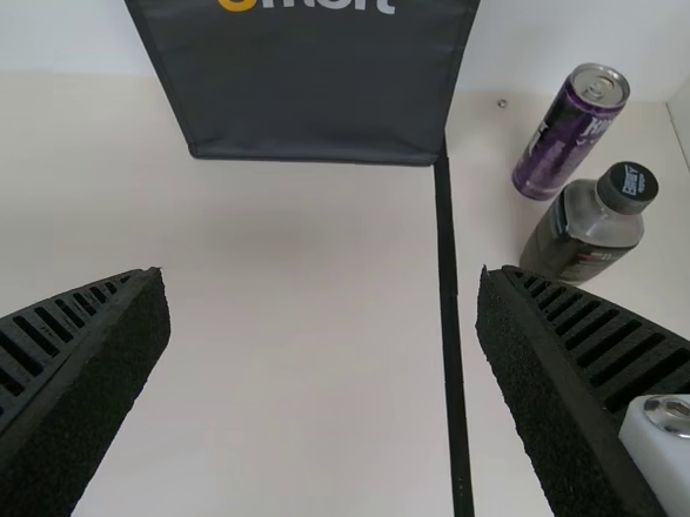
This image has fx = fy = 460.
The point at (580, 448) — depth? Tell me briefly. The distance between the lens and the point at (580, 448) is 6.5 centimetres.
Give the depth of the point at (289, 274) relative to the camera. Tell me briefly. Relative to the camera, the point at (289, 274) sits at a depth of 48.5 centimetres.
what is distance of the point at (392, 366) to the camera
Tell me briefly. The point at (392, 366) sits 44.6 centimetres from the camera.
